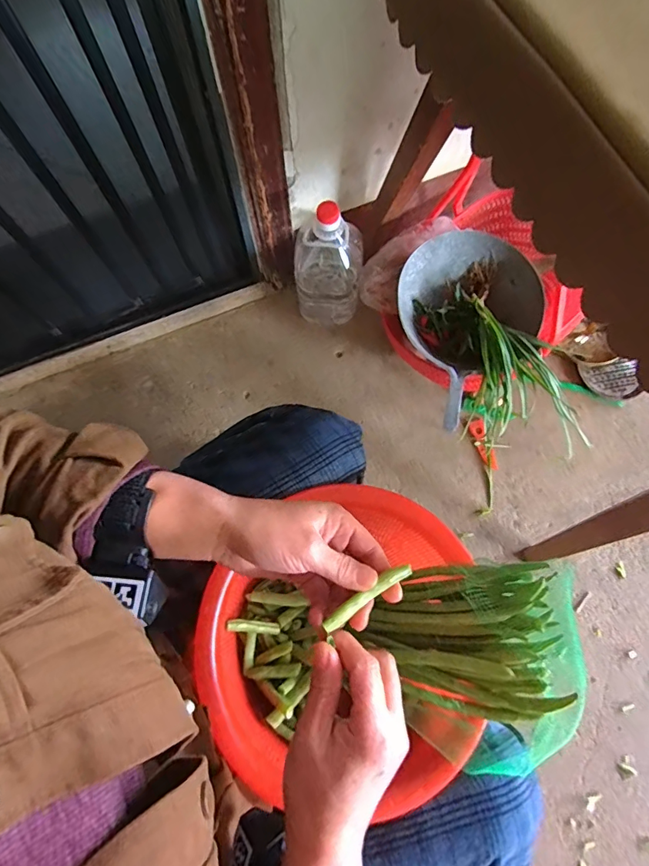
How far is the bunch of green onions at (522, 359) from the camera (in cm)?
74.0
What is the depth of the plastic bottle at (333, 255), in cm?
80.5
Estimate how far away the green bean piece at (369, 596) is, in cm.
30.0
